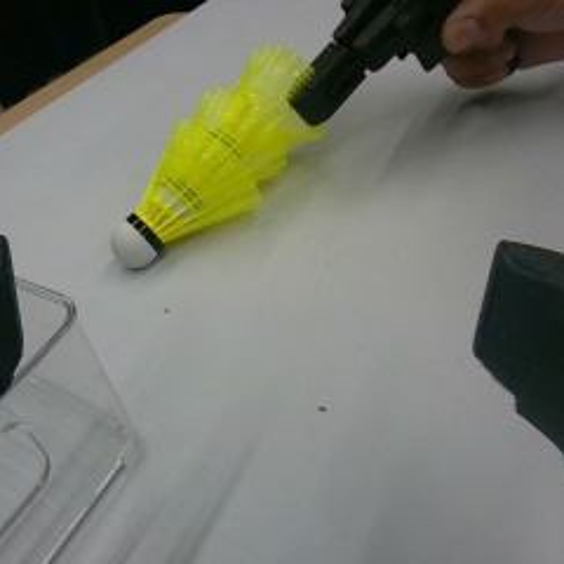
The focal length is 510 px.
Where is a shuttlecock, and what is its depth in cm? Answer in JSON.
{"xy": [231, 144], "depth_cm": 28.4}
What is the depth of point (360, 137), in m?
0.35
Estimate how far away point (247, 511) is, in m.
0.18
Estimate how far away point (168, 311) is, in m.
0.26
